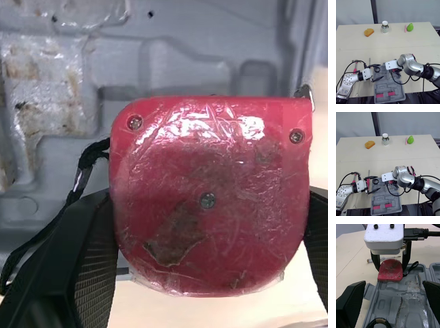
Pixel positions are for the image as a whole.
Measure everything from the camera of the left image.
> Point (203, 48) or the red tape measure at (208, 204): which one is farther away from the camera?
Probably point (203, 48).
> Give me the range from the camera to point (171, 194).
It's about 85 millimeters away.
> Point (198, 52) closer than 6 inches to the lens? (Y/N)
Y.
